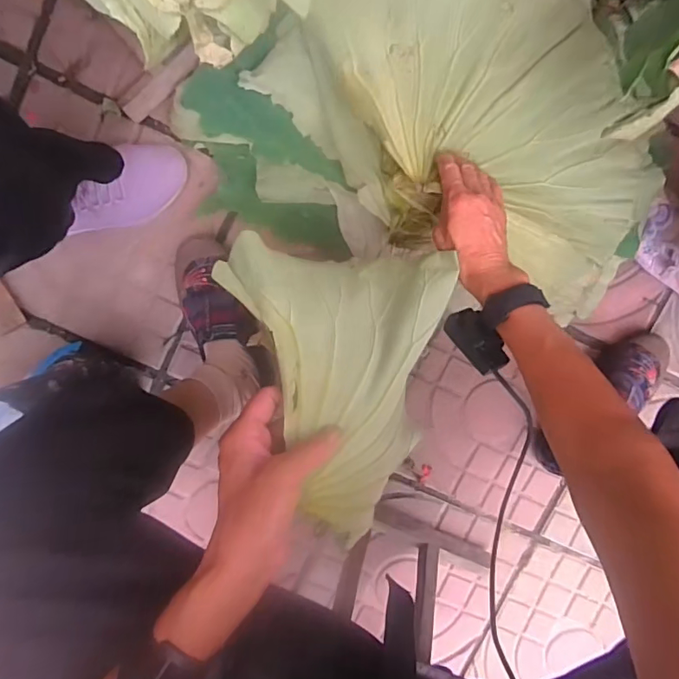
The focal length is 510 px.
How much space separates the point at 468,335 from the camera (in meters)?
0.499

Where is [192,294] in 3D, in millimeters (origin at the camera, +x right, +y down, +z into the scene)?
(-193, -59, 670)

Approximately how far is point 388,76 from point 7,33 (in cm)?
49.2

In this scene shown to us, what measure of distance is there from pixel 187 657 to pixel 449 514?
0.523m

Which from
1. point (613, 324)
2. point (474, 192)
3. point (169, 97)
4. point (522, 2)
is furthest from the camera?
point (613, 324)

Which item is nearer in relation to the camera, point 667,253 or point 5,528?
point 5,528

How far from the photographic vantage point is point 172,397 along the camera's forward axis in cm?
53.0

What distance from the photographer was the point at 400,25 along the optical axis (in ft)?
1.888

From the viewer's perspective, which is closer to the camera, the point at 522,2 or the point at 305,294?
the point at 305,294

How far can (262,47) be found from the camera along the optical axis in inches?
24.39

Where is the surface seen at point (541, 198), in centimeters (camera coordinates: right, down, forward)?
(24.9, -17.3, 62.8)

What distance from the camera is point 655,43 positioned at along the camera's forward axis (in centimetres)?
43.5

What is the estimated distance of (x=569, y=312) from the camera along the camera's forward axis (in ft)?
2.345

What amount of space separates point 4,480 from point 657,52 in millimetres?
609

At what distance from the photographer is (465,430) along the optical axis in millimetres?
753

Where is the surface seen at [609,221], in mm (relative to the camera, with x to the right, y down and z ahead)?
(338, -148, 639)

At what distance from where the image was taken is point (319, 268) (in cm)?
49.7

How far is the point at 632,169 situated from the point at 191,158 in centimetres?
55.9

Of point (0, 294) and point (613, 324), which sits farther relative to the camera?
point (613, 324)

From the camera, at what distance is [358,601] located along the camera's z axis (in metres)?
0.768

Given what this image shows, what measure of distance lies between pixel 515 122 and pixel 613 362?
0.357m

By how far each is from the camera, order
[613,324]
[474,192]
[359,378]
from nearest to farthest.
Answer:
[359,378] → [474,192] → [613,324]

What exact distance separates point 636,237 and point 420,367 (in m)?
0.332
